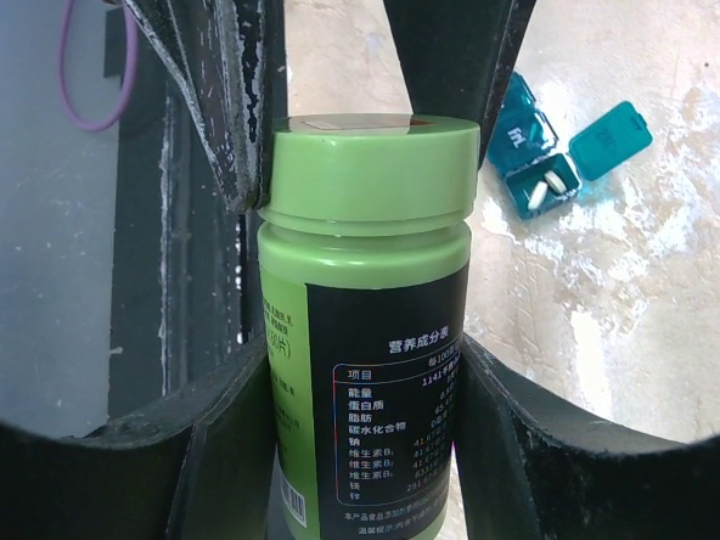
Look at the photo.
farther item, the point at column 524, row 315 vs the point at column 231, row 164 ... point at column 524, row 315
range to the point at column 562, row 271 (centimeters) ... 28.4
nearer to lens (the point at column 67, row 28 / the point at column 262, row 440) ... point at column 262, row 440
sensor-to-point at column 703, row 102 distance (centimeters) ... 27.8
